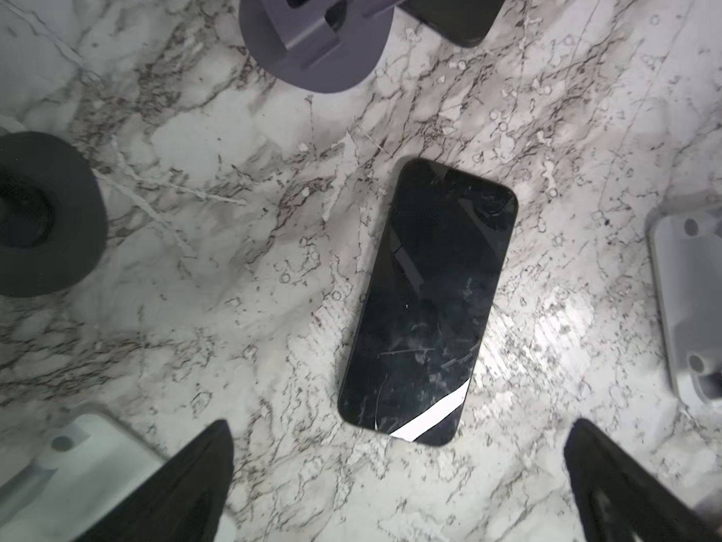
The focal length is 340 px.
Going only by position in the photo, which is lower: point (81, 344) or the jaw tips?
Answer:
the jaw tips
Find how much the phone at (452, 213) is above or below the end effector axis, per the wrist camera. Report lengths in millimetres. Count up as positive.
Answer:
14
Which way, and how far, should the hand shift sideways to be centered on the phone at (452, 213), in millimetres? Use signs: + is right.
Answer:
35
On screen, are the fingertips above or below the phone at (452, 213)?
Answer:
below
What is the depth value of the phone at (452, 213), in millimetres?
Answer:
198
